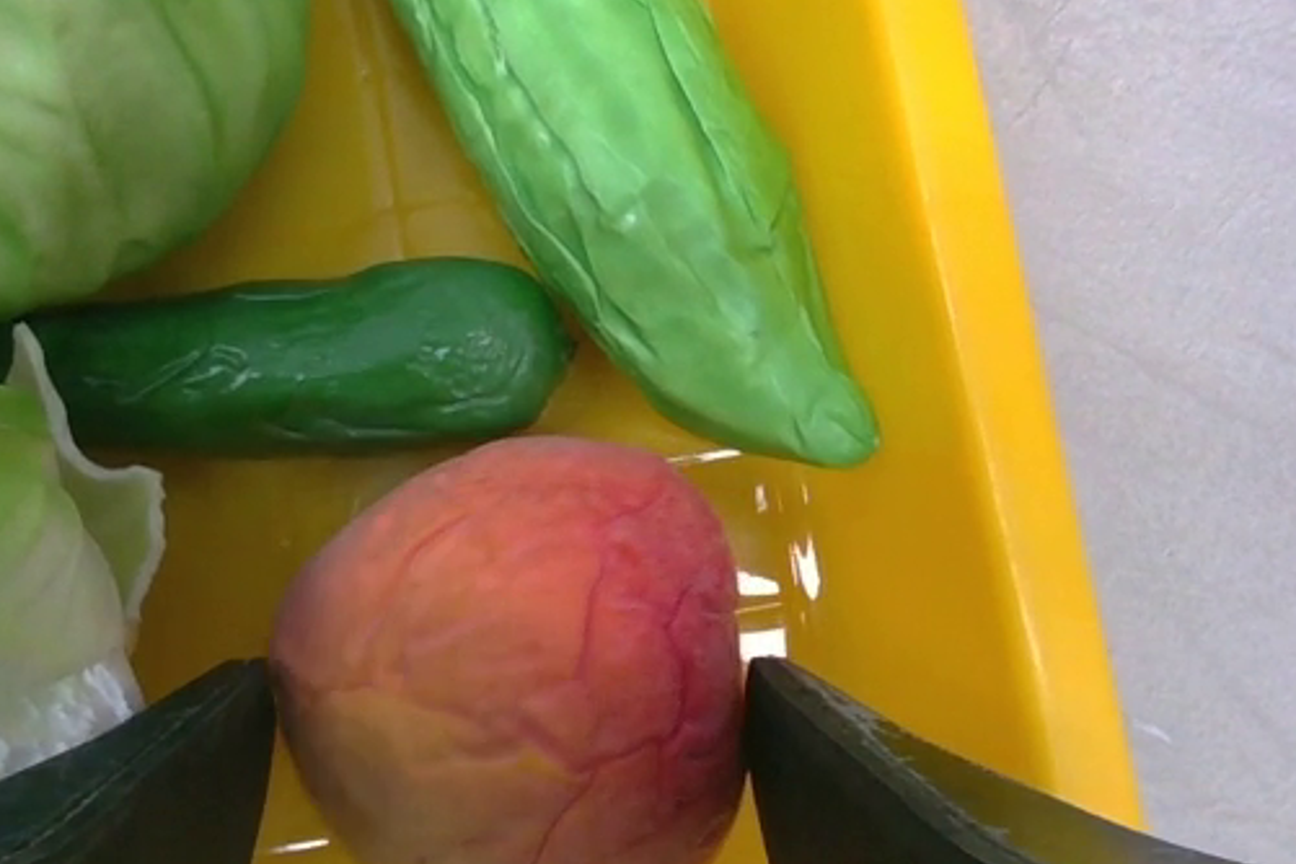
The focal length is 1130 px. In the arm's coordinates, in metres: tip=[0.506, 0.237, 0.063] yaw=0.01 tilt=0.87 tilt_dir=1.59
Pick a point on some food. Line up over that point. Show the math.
Food: at (508, 637)
Spot straight below the gripper: (499, 681)
Error right in the image ≈ 0.001 m
Error up in the image ≈ 0.008 m
Image right, in the arm's axes = (cos(yaw), sin(yaw)) = (cos(0.01), sin(0.01)) = (1.000, 0.010)
Image up, in the arm's axes = (-sin(yaw), cos(yaw)) = (-0.010, 1.000)
Move = error right · image right + error up · image up = 0.001 · (1.000, 0.010) + 0.008 · (-0.010, 1.000) = (0.001, 0.008) m
New position = tip + move = (0.506, 0.237) + (0.001, 0.008) = (0.507, 0.245) m
Distance to move = √(0.001² + 0.008²) = 0.008 m
Lined up already (within 0.02 m)? 0.008 < 0.02, so yes
